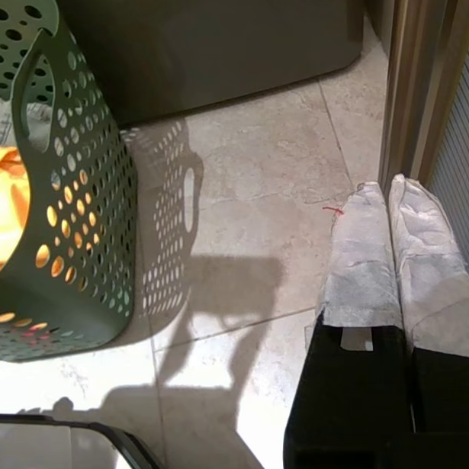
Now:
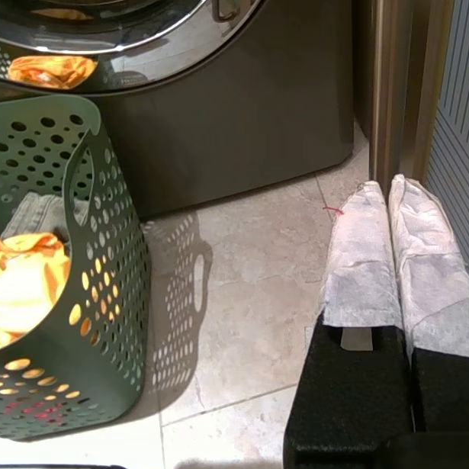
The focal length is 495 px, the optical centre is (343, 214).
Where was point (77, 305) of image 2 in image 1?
[44, 246]
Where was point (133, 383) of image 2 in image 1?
[121, 311]
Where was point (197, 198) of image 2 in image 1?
[186, 103]
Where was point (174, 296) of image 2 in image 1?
[163, 214]
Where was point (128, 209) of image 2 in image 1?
[104, 121]
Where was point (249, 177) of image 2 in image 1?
[244, 81]
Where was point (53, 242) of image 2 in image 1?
[20, 159]
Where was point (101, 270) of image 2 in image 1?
[73, 198]
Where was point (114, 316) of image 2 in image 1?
[92, 246]
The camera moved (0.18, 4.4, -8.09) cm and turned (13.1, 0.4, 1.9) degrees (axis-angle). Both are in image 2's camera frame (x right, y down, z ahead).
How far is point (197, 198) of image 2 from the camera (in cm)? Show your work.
In image 1: (186, 103)
Lens distortion: small
With the camera's turn undone = (186, 103) rotated by (-13.1, -0.4, -1.9) degrees = (184, 223)
Parallax in y = 223 - 198 = 25 px
Pixels from centre = 223 - 214 = 9 px
Depth = (focal length · move down - pixels from centre · move ahead) / parallax = (495 · 4.4 - 9 · (-8.09)) / 25 = (2178 - (-72.81)) / 25 = 2250.81 / 25 = 90.0 cm
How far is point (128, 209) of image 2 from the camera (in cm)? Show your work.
In image 1: (104, 121)
Lens distortion: small
With the camera's turn undone = (104, 121) rotated by (-13.1, -0.4, -1.9) degrees = (102, 243)
Parallax in y = 243 - 209 = 34 px
Pixels from centre = 243 - 214 = 29 px
Depth = (focal length · move down - pixels from centre · move ahead) / parallax = (495 · 4.4 - 29 · (-8.09)) / 34 = (2178 - (-234.61)) / 34 = 2412.61 / 34 = 71.0 cm
